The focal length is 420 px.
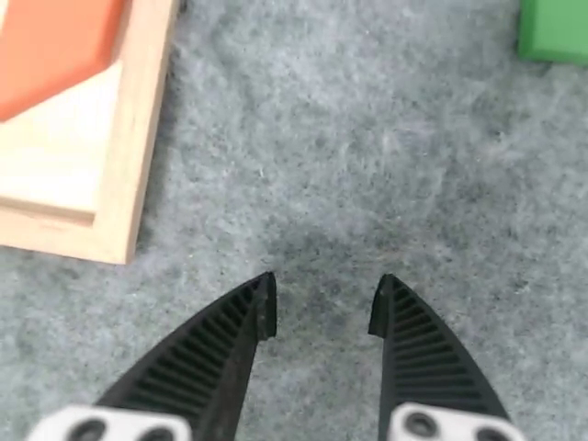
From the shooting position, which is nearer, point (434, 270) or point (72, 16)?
point (72, 16)

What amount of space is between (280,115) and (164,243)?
0.056 metres

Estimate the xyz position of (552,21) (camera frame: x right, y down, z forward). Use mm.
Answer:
(82, -61, 130)

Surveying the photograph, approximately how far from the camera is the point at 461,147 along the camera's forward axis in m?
0.141

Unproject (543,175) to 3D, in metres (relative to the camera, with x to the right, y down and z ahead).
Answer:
(0.087, -0.014, 0.144)

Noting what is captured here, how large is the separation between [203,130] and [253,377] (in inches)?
3.27

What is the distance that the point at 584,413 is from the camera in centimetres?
15.1

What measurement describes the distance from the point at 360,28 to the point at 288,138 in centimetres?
4.2

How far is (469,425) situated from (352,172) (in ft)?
0.276

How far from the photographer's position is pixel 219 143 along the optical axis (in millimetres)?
134

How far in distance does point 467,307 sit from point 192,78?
12.0cm

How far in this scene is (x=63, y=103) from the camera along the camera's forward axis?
0.126 m

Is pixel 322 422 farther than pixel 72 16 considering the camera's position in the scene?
Yes

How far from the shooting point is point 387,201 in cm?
14.0

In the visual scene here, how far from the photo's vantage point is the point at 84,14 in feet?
0.391

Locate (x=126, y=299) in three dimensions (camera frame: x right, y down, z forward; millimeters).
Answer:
(-52, 27, 135)

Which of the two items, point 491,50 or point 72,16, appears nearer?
point 72,16

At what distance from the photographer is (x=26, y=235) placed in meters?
0.124

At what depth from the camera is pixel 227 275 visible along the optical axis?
0.449ft

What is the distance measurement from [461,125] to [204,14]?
9.1 centimetres

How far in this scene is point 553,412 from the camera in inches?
5.91
